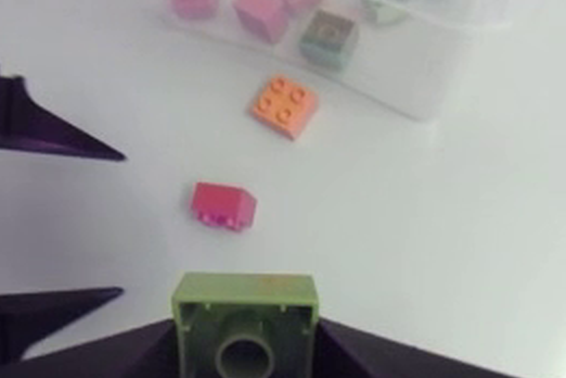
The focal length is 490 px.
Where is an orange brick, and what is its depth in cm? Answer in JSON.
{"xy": [287, 103], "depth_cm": 31.7}
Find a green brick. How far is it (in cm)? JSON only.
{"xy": [243, 313], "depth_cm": 10.0}
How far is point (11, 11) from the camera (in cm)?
44.7
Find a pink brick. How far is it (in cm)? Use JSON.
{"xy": [263, 18], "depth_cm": 32.8}
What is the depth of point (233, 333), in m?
0.096
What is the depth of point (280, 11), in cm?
32.1
